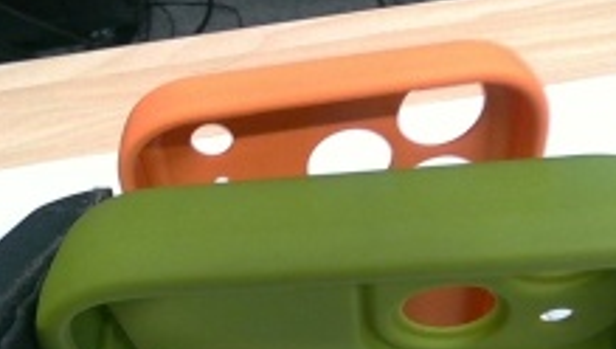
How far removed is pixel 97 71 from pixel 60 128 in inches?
1.68

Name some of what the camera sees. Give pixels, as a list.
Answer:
- green phone case (398,313)
- orange phone case (330,113)

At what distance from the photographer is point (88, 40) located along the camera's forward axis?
4.283 feet

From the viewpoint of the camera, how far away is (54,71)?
0.357 m

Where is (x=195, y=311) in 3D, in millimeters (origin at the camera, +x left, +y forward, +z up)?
(14, 76, -17)

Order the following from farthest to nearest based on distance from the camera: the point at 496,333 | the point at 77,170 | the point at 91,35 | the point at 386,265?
the point at 91,35
the point at 77,170
the point at 496,333
the point at 386,265

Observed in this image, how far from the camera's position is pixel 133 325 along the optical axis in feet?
0.257

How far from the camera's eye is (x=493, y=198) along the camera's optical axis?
0.065 meters

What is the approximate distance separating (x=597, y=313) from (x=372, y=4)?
1377 millimetres

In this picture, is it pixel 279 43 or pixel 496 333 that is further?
pixel 279 43

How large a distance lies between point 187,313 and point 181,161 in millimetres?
35

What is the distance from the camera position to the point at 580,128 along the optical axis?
0.285 meters

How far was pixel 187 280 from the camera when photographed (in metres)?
0.063

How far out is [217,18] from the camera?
140.5cm

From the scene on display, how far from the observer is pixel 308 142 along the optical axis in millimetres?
116

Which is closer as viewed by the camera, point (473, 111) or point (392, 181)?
point (392, 181)

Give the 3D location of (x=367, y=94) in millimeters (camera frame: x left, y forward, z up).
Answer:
(-9, 99, 13)

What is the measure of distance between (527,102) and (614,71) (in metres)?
0.270
